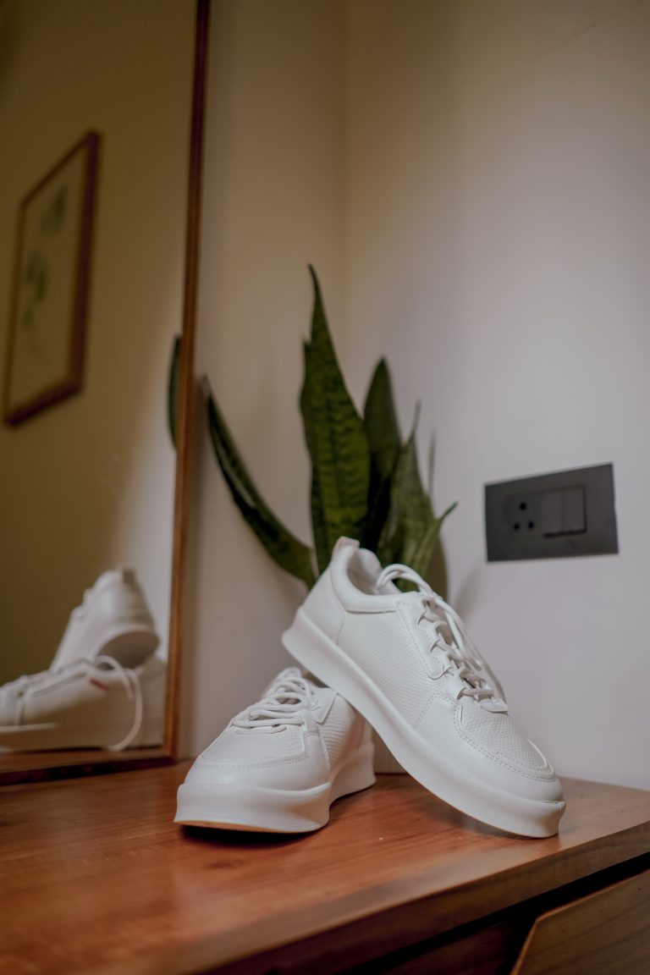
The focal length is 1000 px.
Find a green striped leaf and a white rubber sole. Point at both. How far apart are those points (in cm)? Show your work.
Green striped leaf: at (333, 441), depth ≈ 107.7 cm
White rubber sole: at (413, 743), depth ≈ 77.4 cm
Difference in the image plane ≈ 25.5 cm
Depth difference = 107.7 − 77.4 = 30.3 cm
Straight-line distance = √(difference in the image plane² + depth difference²) = √(25.5² + 30.3²) = 39.6 cm
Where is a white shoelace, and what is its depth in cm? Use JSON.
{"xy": [457, 634], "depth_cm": 83.2}
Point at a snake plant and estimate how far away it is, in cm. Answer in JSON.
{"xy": [341, 470], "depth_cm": 107.1}
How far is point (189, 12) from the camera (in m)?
1.161
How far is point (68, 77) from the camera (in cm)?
103.0
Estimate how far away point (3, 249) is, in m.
0.964
